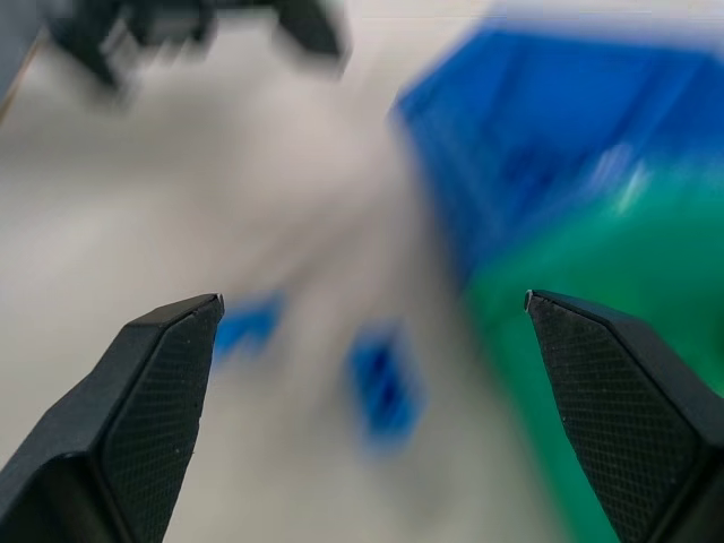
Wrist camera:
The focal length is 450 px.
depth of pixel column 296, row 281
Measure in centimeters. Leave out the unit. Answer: 21.0
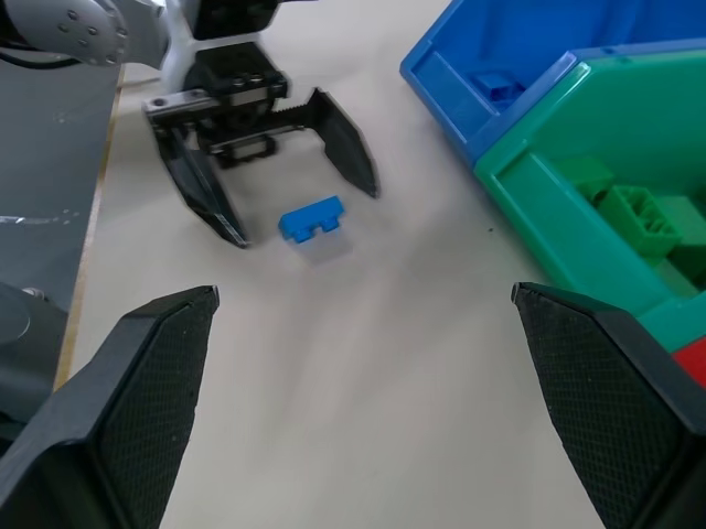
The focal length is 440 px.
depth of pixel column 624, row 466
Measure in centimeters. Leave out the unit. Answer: 6.5
